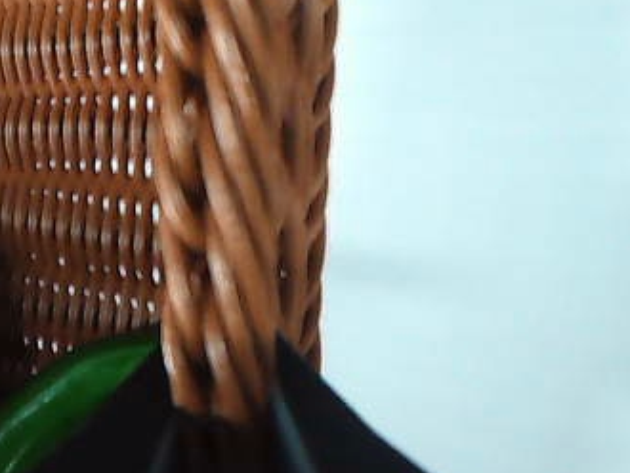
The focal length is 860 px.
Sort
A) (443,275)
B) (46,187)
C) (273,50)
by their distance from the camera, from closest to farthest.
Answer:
1. (273,50)
2. (46,187)
3. (443,275)

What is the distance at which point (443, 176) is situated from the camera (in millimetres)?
355

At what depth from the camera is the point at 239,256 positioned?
0.341ft

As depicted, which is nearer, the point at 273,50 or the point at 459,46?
the point at 273,50

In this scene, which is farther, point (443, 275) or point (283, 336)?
point (443, 275)

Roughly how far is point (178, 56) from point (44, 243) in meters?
0.12

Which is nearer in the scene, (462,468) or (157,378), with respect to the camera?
(157,378)

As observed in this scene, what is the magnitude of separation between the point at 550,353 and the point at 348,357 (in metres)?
0.08

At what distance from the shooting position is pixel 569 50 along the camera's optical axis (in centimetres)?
34.2

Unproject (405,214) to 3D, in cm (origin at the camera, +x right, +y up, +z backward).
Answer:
(3.7, 0.9, -36.0)

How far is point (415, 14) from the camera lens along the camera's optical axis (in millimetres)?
383

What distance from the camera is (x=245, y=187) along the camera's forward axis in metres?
0.10

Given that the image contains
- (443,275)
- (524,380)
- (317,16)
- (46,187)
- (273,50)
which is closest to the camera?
(273,50)

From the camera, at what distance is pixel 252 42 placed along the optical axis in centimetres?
10.3

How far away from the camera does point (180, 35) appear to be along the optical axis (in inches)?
4.06

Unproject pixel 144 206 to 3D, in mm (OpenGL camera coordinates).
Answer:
(-39, 7, -193)

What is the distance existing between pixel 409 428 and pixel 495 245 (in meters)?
0.08

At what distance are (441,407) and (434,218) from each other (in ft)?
0.24

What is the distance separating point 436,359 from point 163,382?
0.24m

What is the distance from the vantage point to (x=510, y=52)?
354 mm

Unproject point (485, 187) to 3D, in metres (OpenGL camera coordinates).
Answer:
(0.066, 0.019, -0.345)

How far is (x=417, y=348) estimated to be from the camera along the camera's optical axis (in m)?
0.34
